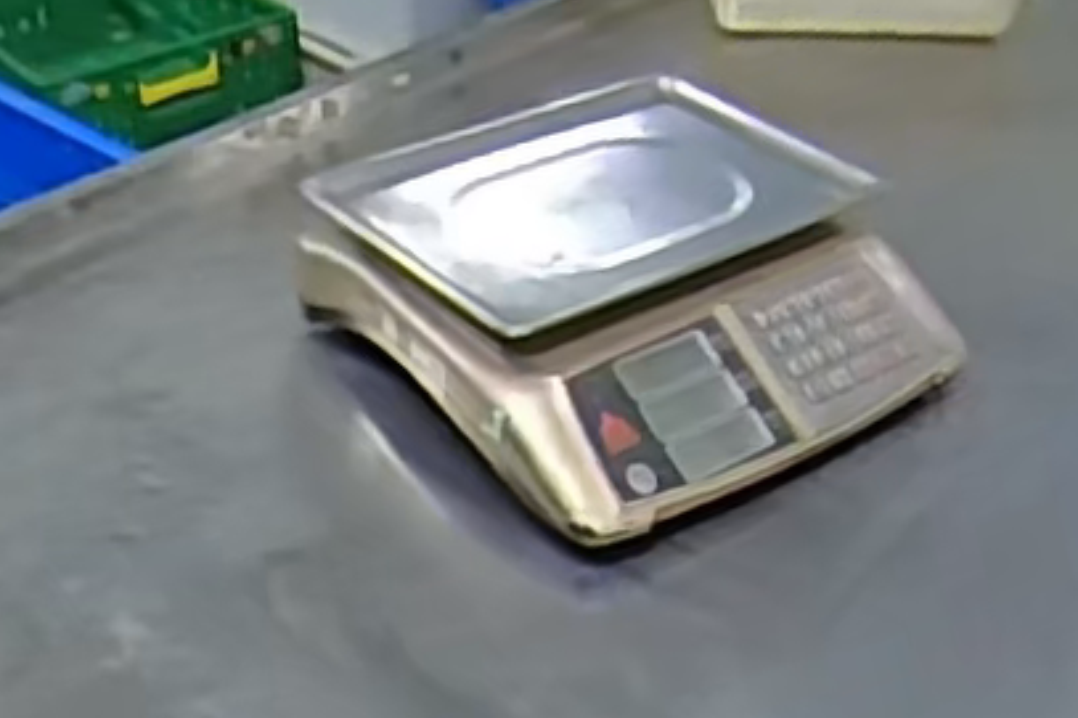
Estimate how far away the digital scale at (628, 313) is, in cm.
109.1
